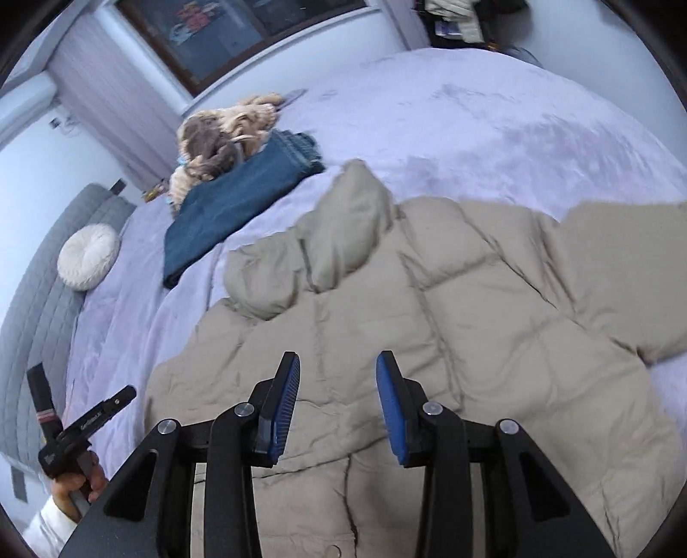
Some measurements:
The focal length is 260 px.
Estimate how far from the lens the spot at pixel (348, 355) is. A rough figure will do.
221 mm.
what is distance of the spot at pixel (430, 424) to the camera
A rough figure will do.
69 mm.
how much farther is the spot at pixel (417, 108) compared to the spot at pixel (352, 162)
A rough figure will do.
200 mm.
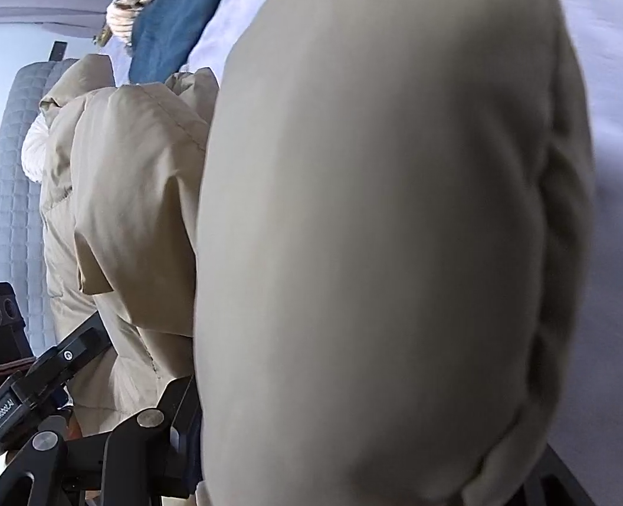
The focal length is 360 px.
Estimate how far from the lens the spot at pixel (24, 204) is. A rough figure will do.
1060 mm.
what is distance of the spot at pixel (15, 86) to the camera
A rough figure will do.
1115 mm.
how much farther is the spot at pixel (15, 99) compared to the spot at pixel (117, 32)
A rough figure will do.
505 mm.
